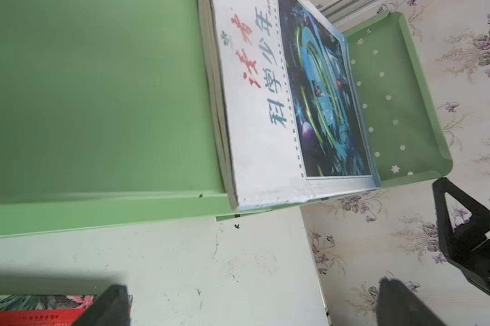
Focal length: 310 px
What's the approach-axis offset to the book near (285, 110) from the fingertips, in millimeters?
The book near (285, 110): 147 millimeters.
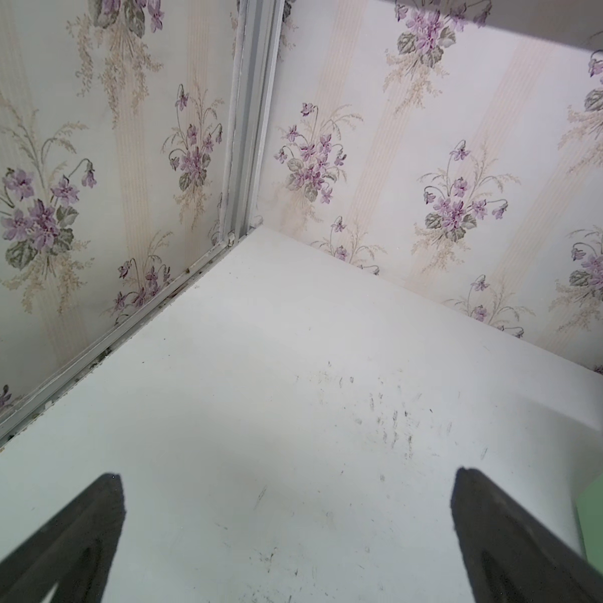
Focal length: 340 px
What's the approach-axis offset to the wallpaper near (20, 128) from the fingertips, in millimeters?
The wallpaper near (20, 128): 209 millimeters.
